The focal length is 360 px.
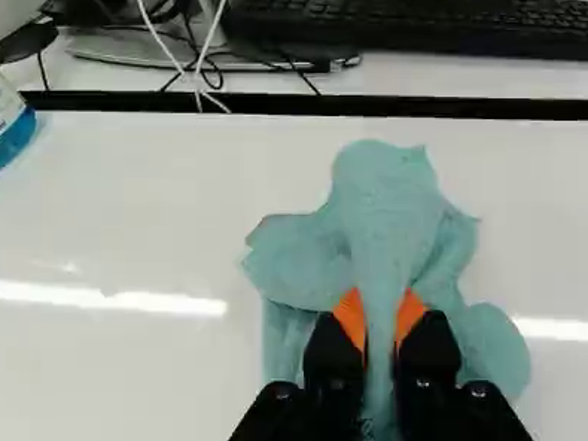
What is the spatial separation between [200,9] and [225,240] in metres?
0.260

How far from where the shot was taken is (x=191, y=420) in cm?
21.7

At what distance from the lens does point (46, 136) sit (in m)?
0.410

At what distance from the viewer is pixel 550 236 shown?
0.770 ft

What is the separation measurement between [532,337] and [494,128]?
203mm

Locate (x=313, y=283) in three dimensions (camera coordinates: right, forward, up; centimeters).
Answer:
(1.1, 19.2, -3.4)

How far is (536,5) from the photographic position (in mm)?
376

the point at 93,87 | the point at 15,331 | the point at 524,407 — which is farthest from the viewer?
the point at 93,87

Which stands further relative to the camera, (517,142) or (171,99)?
(171,99)

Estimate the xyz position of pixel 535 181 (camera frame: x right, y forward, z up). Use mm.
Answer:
(203, 267, 35)

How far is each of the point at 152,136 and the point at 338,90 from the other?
7.31 inches

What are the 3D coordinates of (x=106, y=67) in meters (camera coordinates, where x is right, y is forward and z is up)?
(-0.203, 0.464, 0.169)

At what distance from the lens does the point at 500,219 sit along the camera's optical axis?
0.827 feet

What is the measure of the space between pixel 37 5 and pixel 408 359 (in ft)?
2.092

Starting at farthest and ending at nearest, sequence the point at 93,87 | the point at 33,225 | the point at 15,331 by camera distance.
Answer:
the point at 93,87
the point at 33,225
the point at 15,331

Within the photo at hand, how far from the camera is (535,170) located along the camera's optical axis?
0.898 feet

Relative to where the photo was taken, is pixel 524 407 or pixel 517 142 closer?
pixel 524 407

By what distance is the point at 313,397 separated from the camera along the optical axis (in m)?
0.119

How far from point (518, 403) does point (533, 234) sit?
4.93 inches

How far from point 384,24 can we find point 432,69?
0.226ft

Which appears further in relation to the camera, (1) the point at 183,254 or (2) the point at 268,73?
(2) the point at 268,73

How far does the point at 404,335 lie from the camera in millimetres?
131

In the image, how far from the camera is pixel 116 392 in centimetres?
23.7
